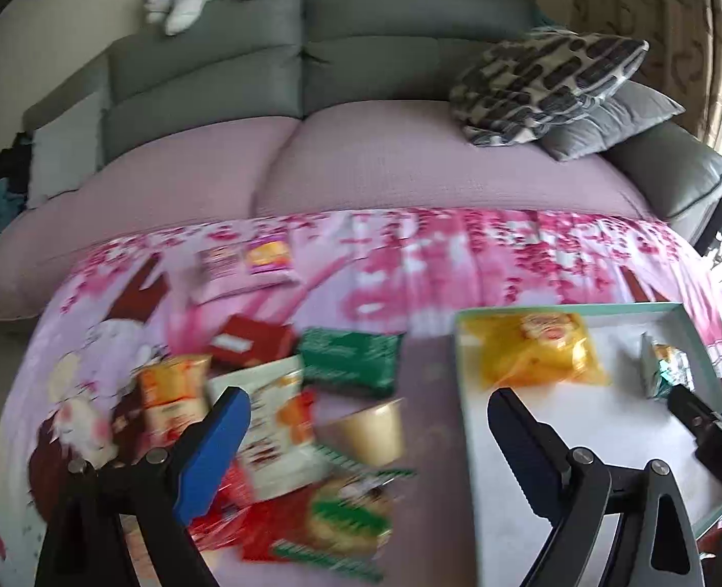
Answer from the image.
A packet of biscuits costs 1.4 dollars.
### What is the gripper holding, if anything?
Nothing at all

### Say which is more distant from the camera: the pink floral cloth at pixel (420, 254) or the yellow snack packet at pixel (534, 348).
the pink floral cloth

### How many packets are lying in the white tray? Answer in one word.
Two

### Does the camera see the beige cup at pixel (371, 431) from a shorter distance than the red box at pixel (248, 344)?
yes

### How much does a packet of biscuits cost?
A packet of biscuits costs 1.4 dollars.

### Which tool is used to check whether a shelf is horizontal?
A spirit level

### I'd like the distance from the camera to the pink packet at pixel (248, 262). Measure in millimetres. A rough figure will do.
273 millimetres

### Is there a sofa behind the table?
Yes, there is a sofa behind the table.

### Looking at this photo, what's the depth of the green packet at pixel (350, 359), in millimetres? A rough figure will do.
211 millimetres

